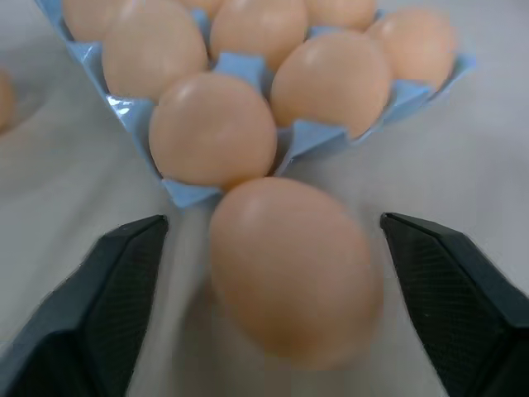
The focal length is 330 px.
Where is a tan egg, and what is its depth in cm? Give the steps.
Location: (154, 47)
Endpoints: (104, 77), (193, 21)
Span in pixels = sqrt((193 - 104)^2 + (77 - 21)^2) = 105 px
Physical span ≈ 3.8 cm
Depth = focal length * physical span / span in pixels = 330 * 3.8 / 105 = 11.9 cm
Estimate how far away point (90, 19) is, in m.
0.133
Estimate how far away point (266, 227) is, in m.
0.076
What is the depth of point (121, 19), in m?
0.112
